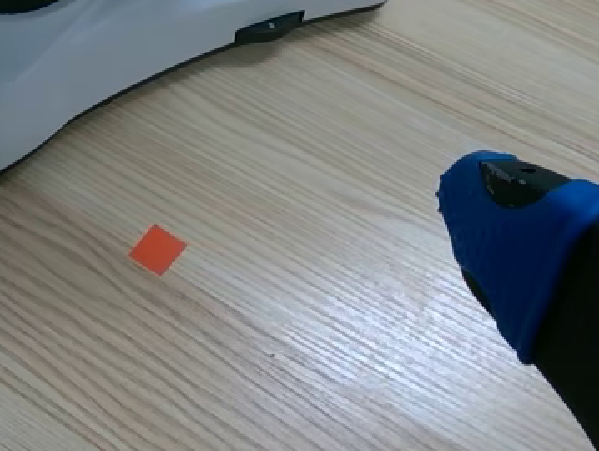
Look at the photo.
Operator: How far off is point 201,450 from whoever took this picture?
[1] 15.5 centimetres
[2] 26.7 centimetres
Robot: [2]
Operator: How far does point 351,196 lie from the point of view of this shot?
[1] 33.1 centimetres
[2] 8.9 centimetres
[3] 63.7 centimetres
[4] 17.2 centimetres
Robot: [1]
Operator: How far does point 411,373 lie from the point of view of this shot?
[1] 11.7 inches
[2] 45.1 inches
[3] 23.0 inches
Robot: [1]
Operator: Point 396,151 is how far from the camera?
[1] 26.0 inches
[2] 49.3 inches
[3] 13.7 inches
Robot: [3]
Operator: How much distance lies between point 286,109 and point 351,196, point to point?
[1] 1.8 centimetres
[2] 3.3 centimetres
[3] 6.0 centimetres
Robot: [3]
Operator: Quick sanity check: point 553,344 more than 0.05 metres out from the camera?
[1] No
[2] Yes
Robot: [2]
